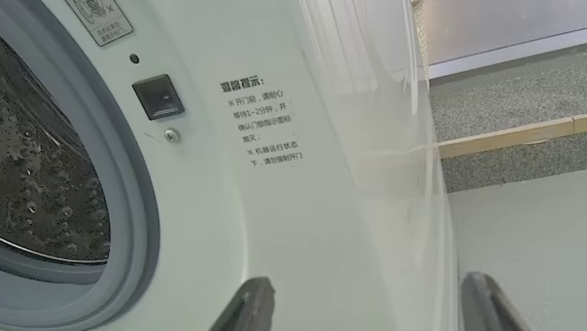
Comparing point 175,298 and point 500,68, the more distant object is point 500,68.
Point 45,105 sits 73.8 centimeters from the camera.
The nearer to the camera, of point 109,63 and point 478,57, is point 109,63.
